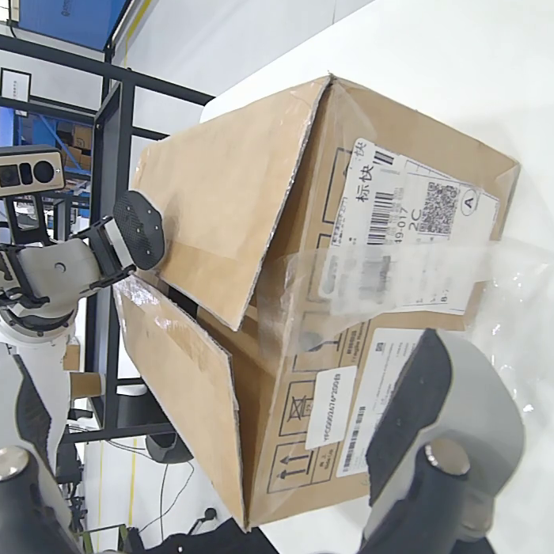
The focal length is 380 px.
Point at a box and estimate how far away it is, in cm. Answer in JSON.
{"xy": [278, 418], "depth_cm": 21.0}
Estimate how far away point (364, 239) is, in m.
0.199
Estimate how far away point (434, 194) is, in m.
0.212
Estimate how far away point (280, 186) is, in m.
0.180
